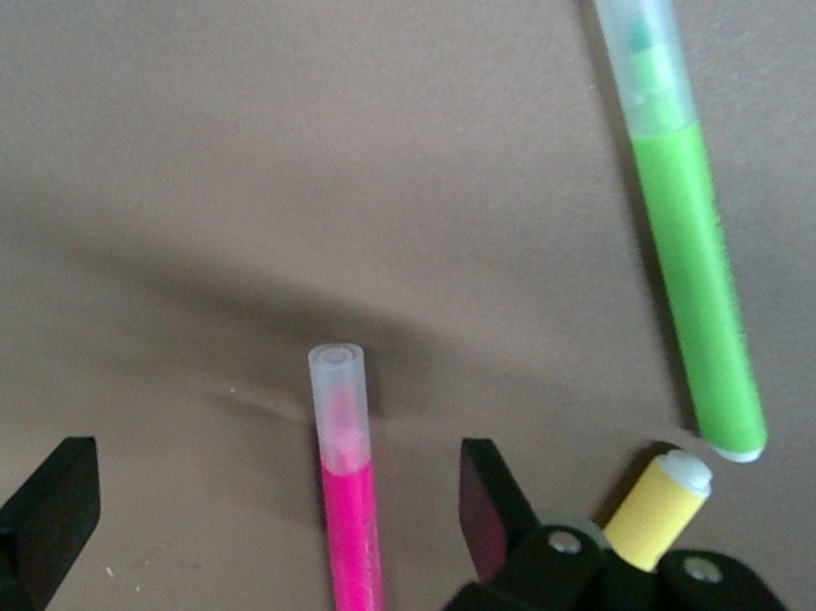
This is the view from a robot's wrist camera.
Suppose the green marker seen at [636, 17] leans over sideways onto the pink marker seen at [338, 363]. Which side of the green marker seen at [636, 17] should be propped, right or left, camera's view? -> left
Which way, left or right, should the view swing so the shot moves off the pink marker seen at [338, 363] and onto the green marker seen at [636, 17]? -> right
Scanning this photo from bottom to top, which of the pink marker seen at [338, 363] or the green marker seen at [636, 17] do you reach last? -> the green marker
